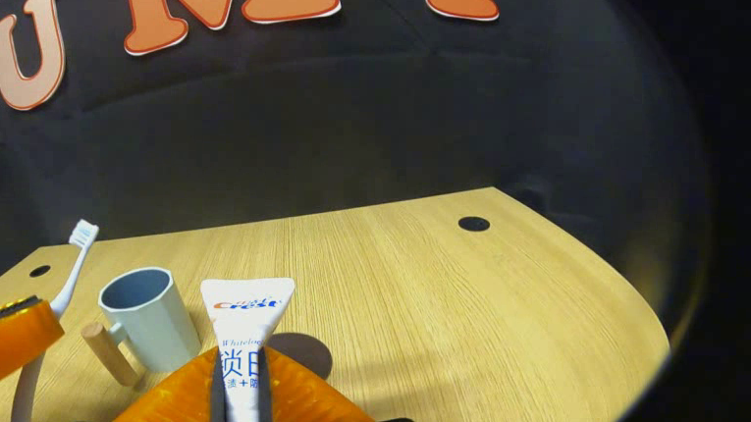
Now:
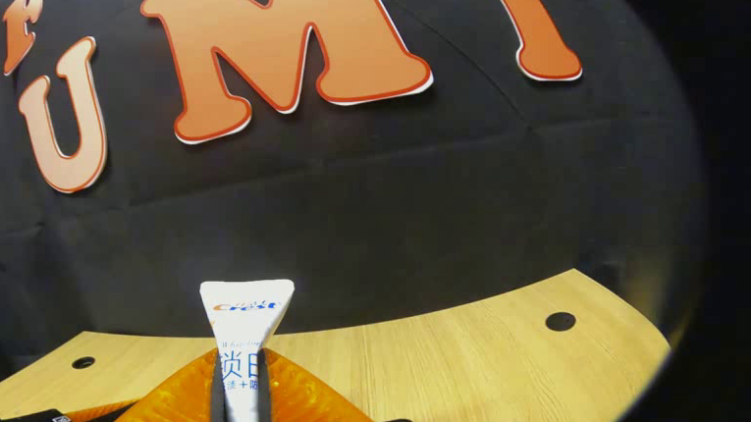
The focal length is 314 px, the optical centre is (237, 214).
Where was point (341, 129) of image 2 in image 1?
[262, 41]
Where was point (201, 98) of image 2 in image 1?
[148, 20]
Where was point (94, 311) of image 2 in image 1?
[47, 219]
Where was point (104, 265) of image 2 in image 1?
[59, 173]
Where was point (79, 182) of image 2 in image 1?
[36, 98]
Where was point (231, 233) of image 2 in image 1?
[168, 130]
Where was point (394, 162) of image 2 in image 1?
[304, 69]
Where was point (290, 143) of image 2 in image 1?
[219, 52]
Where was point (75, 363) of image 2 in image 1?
[32, 273]
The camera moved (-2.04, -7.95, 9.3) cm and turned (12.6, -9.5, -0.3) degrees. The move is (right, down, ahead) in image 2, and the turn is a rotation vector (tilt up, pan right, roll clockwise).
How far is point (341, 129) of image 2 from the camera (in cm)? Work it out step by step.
Same point in image 1: (262, 41)
Lens distortion: too large to triangulate
Depth by eye ~ 36.9 cm
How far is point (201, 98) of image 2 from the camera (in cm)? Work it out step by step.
Same point in image 1: (148, 20)
Lens distortion: too large to triangulate
Depth by eye ~ 42.2 cm
